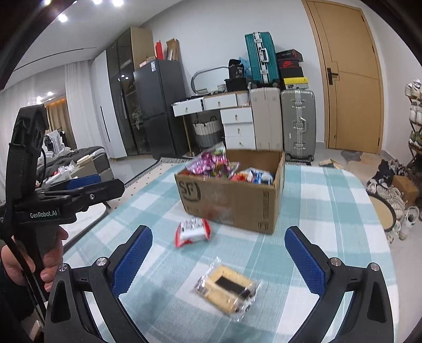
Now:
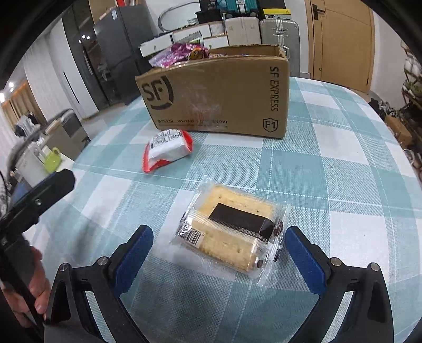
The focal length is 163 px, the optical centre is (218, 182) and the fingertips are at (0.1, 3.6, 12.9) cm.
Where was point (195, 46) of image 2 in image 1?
[218, 158]
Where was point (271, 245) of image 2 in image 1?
[246, 302]
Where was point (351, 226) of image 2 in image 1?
[303, 296]
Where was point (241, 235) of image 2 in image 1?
[230, 294]
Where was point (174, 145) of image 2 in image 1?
[198, 233]
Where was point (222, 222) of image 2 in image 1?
[221, 286]
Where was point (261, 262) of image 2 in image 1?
[238, 310]
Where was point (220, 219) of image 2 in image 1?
[220, 284]
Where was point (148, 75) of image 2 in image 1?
[184, 176]
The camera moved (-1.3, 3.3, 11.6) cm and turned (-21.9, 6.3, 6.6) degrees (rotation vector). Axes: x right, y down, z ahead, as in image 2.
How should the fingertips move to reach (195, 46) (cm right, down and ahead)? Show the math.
In image 1: (218, 158)
Lens distortion: too large to triangulate
Estimated depth ≈ 17.6 cm
Right of the camera ≈ -3.5 cm
Down from the camera ≈ -20.4 cm
Offset = (right, down, depth) - fingertips = (-3.5, -20.4, 17.6) - (0.1, 3.6, 12.9) = (-3.6, -24.0, 4.7) cm
Between the fingers? no
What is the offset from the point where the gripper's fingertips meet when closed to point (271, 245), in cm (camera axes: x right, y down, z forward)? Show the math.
In image 1: (246, 302)
Lens distortion: too large to triangulate
Estimated depth ≈ 11.9 cm
Right of the camera ≈ 4.3 cm
Down from the camera ≈ 5.1 cm
Offset = (right, down, depth) - fingertips = (4.3, 5.1, 11.9) - (0.1, 3.6, 12.9) = (4.2, 1.5, -1.0) cm
Between the fingers? maybe
